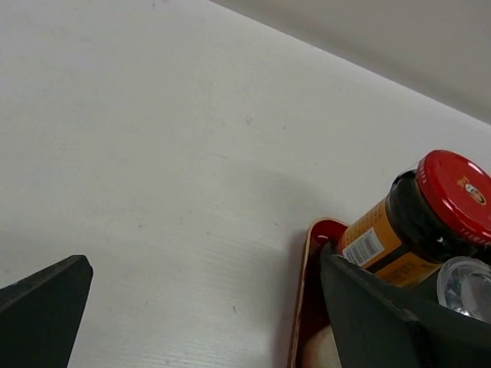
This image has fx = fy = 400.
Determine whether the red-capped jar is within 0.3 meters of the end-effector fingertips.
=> Yes
